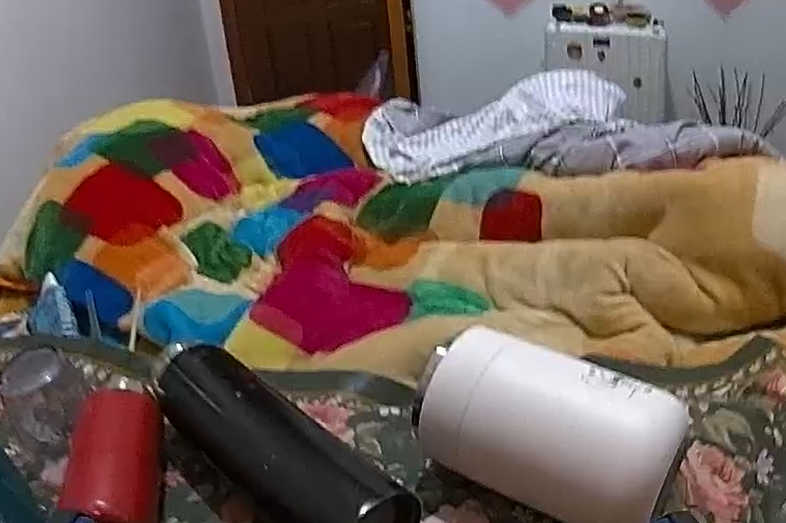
### For grasp planning: is the width of the white flask at (585, 442) more than 2 in?
Yep.

### To place the white flask at (585, 442) at the horizontal centre of the image, should we move it left or right?
Left.

